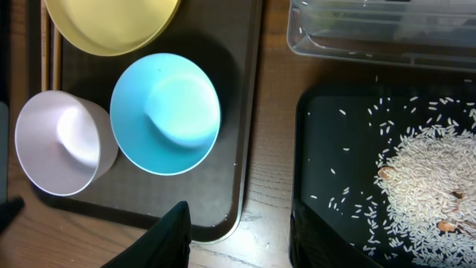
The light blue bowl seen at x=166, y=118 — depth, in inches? 11
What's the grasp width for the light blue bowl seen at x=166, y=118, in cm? 11
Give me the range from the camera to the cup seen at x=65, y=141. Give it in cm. 32
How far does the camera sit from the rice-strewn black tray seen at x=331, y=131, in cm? 25
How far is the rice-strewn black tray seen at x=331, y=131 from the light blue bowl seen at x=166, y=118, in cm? 18
